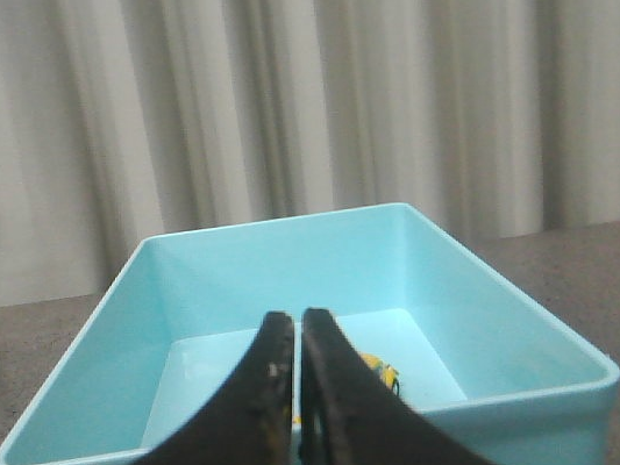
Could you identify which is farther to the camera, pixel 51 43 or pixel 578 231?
pixel 578 231

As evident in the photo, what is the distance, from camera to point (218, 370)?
0.465 meters

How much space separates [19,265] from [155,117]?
0.769ft

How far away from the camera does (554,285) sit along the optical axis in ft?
1.866

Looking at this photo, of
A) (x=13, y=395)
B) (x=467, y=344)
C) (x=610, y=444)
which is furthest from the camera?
(x=13, y=395)

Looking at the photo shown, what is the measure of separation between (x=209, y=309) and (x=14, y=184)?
0.294 m

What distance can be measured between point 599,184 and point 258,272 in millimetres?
468

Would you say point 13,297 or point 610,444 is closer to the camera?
point 610,444

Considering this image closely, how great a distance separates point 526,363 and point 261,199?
0.443m

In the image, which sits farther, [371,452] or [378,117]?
[378,117]

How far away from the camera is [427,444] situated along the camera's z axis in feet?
0.217

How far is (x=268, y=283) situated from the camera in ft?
1.701

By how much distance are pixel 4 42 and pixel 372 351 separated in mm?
491

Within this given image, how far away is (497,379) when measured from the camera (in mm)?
338

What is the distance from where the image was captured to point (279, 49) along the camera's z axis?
26.24 inches

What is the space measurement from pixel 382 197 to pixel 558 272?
0.754ft

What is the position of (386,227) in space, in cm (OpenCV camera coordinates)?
(6.9, -0.5, 51.7)

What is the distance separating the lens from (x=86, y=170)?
665mm

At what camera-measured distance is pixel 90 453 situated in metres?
0.293

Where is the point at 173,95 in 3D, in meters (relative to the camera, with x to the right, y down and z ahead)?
(-0.161, -0.162, 0.672)

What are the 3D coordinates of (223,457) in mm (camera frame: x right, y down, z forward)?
(-9, 24, 61)

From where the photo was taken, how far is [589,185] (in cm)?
72.8

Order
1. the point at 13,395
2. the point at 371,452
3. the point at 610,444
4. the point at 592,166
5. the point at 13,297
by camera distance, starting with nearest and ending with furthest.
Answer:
1. the point at 371,452
2. the point at 610,444
3. the point at 13,395
4. the point at 13,297
5. the point at 592,166
